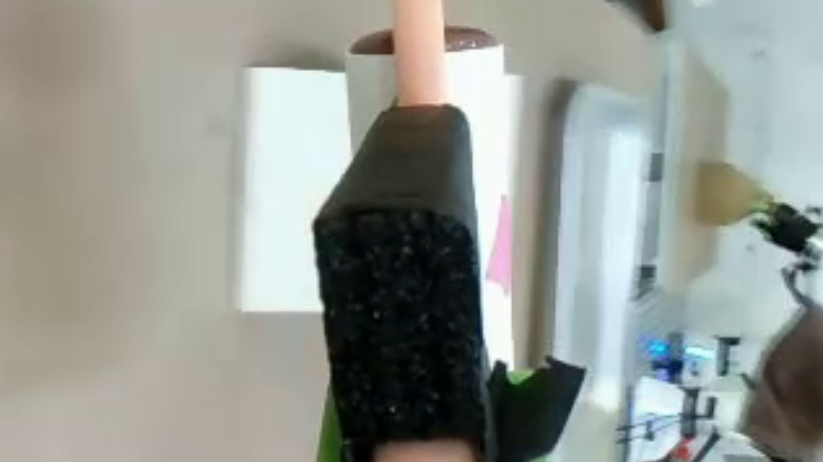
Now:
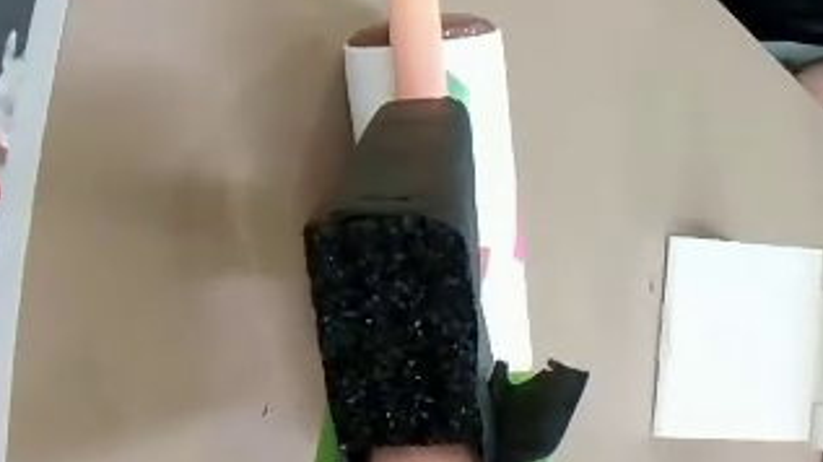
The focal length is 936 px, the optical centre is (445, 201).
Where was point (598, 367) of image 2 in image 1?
[130, 233]
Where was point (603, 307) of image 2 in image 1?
[133, 157]
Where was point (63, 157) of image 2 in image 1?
out of view
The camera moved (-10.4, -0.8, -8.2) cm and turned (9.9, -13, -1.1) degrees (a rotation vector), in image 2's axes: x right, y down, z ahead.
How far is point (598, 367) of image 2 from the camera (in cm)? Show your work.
Match in image 1: (130, 233)
Lens distortion: too large to triangulate
Estimated depth ≈ 40.5 cm
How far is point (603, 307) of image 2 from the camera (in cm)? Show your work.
Match in image 1: (133, 157)
Lens distortion: too large to triangulate
Estimated depth ≈ 40.7 cm
